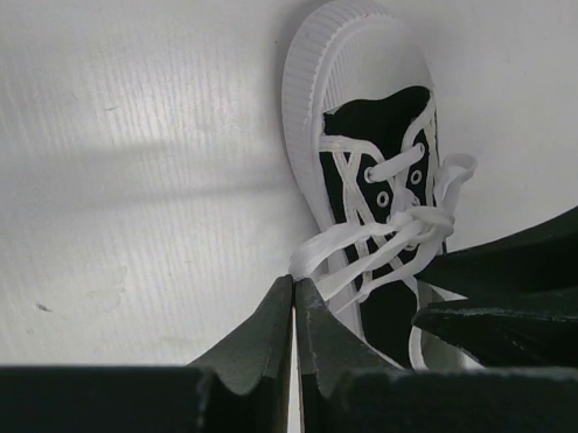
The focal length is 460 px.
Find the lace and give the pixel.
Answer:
(325, 253)

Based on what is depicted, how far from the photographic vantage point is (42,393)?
0.032 meters

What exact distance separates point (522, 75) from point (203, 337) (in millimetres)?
307

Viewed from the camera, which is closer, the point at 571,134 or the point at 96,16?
the point at 96,16

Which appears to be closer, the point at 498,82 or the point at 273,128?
the point at 273,128

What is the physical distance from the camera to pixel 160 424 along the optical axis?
0.031 meters

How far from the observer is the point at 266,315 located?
107 millimetres

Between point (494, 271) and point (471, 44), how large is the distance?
0.167 metres

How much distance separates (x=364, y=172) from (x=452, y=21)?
0.141 meters

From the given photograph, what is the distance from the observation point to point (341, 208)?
0.247 m

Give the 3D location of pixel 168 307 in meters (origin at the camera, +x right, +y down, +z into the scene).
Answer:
(-0.068, 0.052, 0.260)

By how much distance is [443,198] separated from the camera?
26.9 centimetres

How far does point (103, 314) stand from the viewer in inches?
9.53

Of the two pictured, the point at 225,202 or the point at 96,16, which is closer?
the point at 96,16

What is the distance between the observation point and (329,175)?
243 millimetres

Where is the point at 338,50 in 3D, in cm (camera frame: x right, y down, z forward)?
(2.4, -8.1, 22.5)

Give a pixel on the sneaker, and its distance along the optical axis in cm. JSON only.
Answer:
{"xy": [383, 123], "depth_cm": 24.9}

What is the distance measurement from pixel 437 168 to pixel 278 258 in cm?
11.3

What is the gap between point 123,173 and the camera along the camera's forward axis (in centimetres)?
22.7
